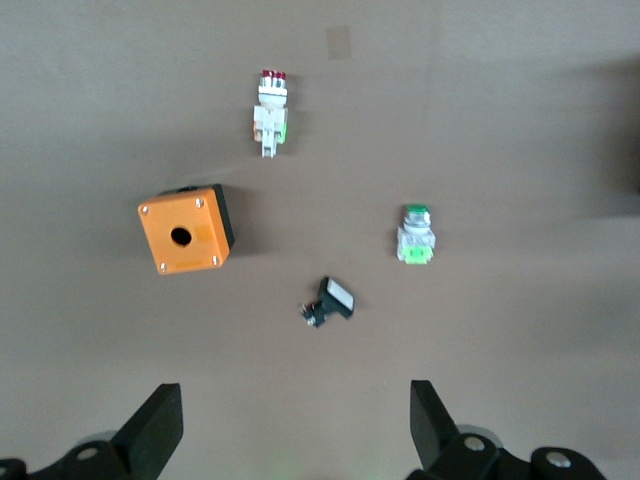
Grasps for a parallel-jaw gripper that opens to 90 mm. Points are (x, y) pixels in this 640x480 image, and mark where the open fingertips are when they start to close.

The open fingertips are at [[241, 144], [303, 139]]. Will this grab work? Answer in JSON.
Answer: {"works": true}

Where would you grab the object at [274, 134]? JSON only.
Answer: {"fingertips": [[248, 110], [297, 117]]}

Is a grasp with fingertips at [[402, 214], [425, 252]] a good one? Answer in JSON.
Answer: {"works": false, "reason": "finger_hits_object"}

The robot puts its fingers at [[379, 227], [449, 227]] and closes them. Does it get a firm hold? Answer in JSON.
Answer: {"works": true}

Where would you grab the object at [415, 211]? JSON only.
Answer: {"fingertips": [[388, 230], [439, 230]]}

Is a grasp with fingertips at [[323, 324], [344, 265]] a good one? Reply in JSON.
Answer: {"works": false, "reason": "slips"}

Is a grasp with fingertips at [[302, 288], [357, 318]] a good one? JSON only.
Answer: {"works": true}

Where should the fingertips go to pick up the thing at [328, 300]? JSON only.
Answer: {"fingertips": [[305, 276], [355, 320]]}

